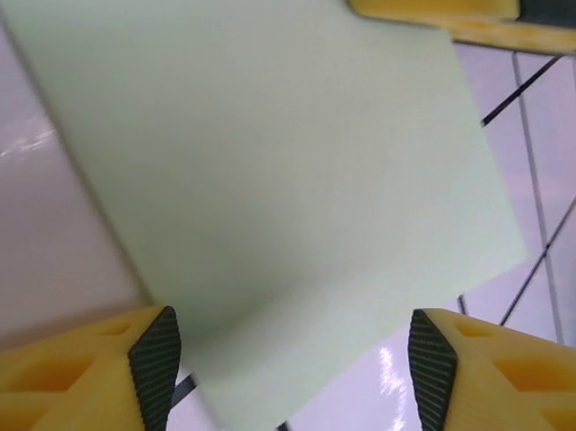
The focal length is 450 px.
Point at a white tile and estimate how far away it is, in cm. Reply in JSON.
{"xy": [551, 99], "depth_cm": 27.0}
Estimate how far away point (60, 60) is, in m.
0.085
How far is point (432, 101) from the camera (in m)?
0.174
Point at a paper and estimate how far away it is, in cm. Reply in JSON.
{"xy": [281, 150], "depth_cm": 12.3}
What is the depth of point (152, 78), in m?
0.098
